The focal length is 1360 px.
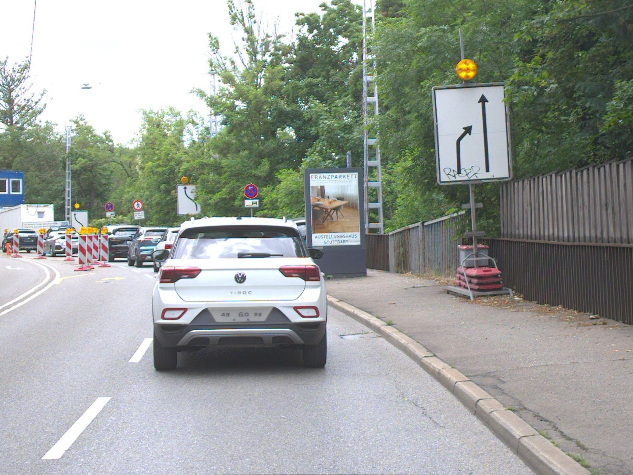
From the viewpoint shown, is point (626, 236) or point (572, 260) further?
point (572, 260)

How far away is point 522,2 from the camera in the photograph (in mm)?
23667

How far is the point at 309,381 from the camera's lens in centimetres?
1288

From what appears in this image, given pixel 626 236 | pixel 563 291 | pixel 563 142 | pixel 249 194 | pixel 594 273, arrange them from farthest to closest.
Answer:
pixel 249 194 > pixel 563 142 > pixel 563 291 > pixel 594 273 > pixel 626 236

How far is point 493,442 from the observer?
9308mm

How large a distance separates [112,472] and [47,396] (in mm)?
3637

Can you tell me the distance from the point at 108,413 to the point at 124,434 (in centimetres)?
109

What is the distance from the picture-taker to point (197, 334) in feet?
41.9

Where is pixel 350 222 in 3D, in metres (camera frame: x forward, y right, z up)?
(32.12, 0.80, 0.35)

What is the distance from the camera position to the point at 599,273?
1760 cm

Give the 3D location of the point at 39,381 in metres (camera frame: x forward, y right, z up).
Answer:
(12.96, -2.64, -1.36)

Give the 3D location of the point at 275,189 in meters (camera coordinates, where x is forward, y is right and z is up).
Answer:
(58.41, -1.78, 2.05)

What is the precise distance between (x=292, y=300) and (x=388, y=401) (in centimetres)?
177

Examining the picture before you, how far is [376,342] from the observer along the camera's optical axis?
16904mm

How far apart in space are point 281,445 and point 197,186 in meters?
62.9

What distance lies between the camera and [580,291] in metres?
18.5

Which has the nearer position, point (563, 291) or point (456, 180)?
point (563, 291)

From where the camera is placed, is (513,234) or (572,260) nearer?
(572,260)

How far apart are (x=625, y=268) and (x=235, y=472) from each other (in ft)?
30.8

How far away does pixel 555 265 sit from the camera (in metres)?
20.0

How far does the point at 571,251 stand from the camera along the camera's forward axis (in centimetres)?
1899

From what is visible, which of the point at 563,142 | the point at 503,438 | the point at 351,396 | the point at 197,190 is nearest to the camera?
the point at 503,438

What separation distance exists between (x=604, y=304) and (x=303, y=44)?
53.8m
